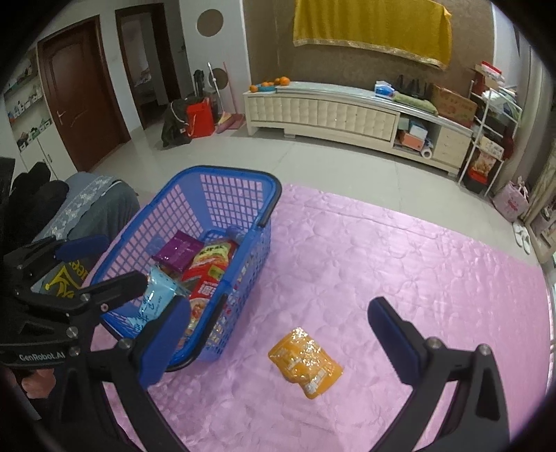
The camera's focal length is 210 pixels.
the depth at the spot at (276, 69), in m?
1.407
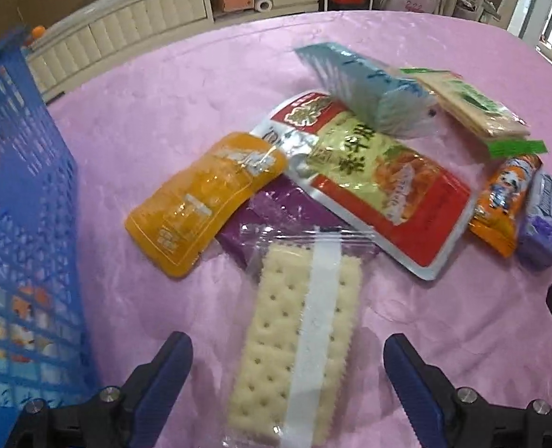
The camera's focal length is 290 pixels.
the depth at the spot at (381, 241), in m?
0.134
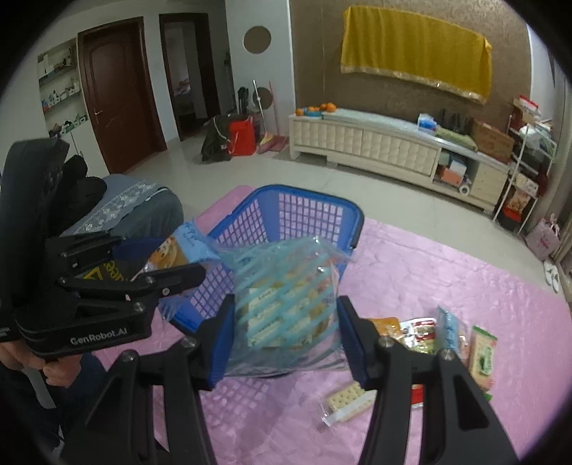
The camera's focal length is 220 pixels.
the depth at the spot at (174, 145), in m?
2.498
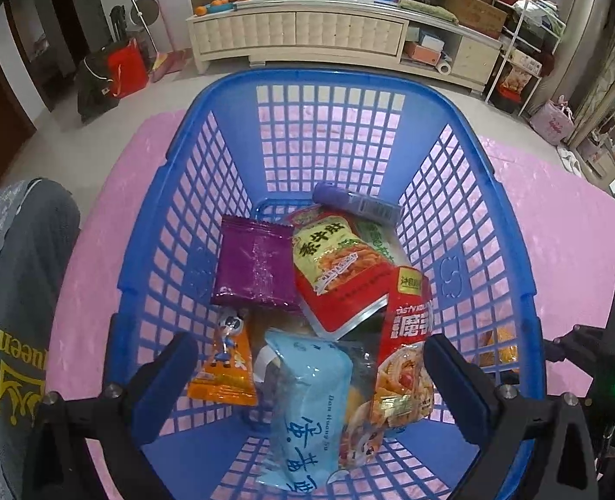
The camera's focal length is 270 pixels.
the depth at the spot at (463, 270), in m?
0.139
